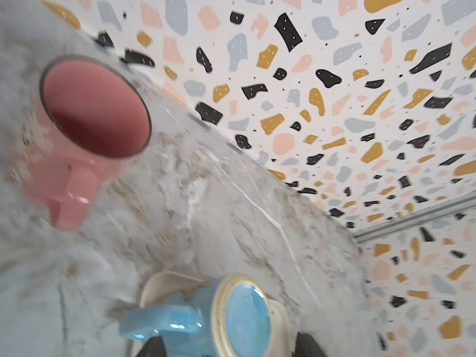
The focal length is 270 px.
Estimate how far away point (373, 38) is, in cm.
41.6
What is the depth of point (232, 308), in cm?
24.1
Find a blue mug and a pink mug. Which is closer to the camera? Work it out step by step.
Blue mug: pixel (211, 320), depth ≈ 22.8 cm
Pink mug: pixel (88, 122), depth ≈ 26.5 cm
Compare the depths: 22.8 < 26.5
Closer to the camera: blue mug
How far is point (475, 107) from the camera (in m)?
0.517
